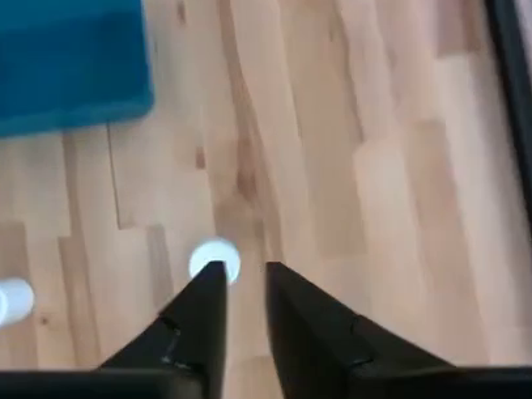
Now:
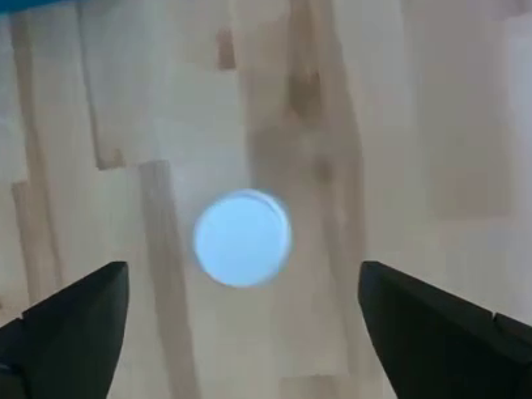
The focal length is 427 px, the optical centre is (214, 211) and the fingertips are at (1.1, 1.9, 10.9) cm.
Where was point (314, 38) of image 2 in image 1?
[251, 154]
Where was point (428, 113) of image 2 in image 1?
[316, 198]
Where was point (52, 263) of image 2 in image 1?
[86, 292]
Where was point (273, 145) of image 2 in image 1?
[229, 214]
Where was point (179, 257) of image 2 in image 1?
[171, 285]
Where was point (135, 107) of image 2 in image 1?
[143, 190]
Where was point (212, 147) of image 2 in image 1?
[192, 215]
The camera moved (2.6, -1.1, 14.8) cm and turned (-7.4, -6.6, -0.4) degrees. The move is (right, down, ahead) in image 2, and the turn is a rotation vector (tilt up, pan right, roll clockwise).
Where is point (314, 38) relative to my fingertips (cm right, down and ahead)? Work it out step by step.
Same point in image 1: (251, 154)
Lens distortion: small
Corrected for the turn = (251, 154) rotated by (7.4, 6.6, 0.4) degrees = (304, 95)
Parallax in y = 95 - 38 = 57 px
Pixels from centre = 95 - 211 = -116 px
Depth = (focal length * move down - pixels from centre * move ahead) / parallax = (427 * (-1.1) - (-116) * 14.8) / 57 = (-469.7 - (-1716.8)) / 57 = 1247.1 / 57 = 21.9 cm
Right of the camera = (x - centre x) * depth / focal length = (314 - 214) * 21.9 / 427 = 5.1 cm
Down from the camera = (y - centre y) * depth / focal length = (38 - 211) * 21.9 / 427 = -8.9 cm
Offset = (right, down, depth) - fingertips = (5.1, -8.9, 21.9) - (1.1, 1.9, 10.9) = (4.0, -10.8, 11.0) cm
Would closing now pinch that exact spot? no
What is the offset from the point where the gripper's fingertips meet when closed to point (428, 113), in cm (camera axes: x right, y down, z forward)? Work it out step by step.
Same point in image 1: (316, 198)
Lens distortion: small
Corrected for the turn = (316, 198) rotated by (7.4, 6.6, 0.4) degrees = (372, 142)
Parallax in x = 372 - 428 = -56 px
Pixels from centre = 372 - 214 = 158 px
Depth = (focal length * move right - pixels from centre * move ahead) / parallax = (427 * 2.6 - 158 * 14.8) / (-56) = (1110.2 - 2338.4) / (-56) = -1228.2 / (-56) = 21.9 cm
Right of the camera = (x - centre x) * depth / focal length = (428 - 214) * 21.9 / 427 = 11.0 cm
Down from the camera = (y - centre y) * depth / focal length = (113 - 211) * 21.9 / 427 = -5.0 cm
Offset = (right, down, depth) - fingertips = (11.0, -5.0, 21.9) - (1.1, 1.9, 10.9) = (9.9, -6.9, 11.0) cm
Would closing now pinch that exact spot? no
